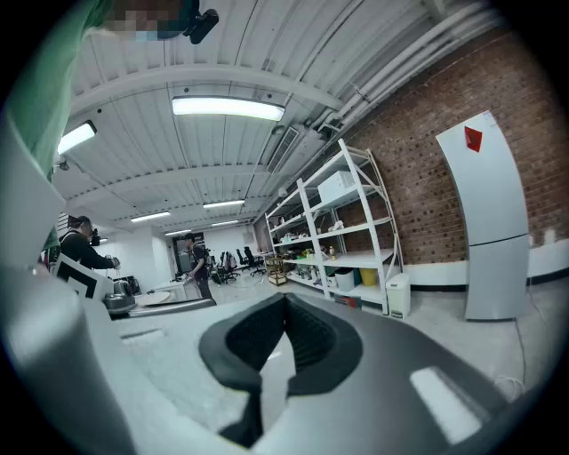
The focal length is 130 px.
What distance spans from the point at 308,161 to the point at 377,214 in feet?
5.548

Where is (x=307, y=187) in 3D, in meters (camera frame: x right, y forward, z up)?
(0.351, 2.146, 0.666)

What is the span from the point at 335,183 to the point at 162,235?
7133mm

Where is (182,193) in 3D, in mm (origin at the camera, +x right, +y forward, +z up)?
(-2739, 2982, 903)

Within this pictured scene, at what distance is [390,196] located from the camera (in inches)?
57.52

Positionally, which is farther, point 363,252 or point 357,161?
point 363,252

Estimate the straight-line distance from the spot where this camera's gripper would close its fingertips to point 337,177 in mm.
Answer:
1625

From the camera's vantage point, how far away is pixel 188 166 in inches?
84.30

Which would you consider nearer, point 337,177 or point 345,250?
point 337,177

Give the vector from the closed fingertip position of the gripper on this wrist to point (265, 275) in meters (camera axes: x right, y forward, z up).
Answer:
(-0.717, 4.431, -1.636)

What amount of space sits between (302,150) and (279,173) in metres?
0.821

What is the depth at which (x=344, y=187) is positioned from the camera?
141.8 cm

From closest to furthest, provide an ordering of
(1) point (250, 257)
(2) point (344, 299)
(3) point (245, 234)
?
1. (2) point (344, 299)
2. (1) point (250, 257)
3. (3) point (245, 234)

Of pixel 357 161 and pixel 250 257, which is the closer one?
pixel 357 161

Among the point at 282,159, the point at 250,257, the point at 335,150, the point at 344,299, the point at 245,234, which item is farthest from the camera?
the point at 245,234

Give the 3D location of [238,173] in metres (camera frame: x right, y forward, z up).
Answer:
(-0.988, 2.607, 1.122)

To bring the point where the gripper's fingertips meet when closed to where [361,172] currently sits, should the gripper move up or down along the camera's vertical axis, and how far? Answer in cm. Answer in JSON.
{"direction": "up", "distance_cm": 64.4}

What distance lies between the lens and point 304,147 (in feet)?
6.981

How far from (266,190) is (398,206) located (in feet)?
12.464

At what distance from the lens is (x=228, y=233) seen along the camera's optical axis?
5.829m

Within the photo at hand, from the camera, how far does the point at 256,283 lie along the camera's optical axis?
3.794 metres

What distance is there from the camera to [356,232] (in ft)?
6.688

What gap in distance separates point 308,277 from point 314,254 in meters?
0.520

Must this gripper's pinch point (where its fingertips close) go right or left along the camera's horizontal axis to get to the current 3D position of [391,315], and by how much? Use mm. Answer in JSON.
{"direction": "right", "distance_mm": 1090}

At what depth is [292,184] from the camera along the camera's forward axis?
3.520 m

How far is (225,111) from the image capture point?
1070 millimetres

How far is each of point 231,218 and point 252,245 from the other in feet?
5.291
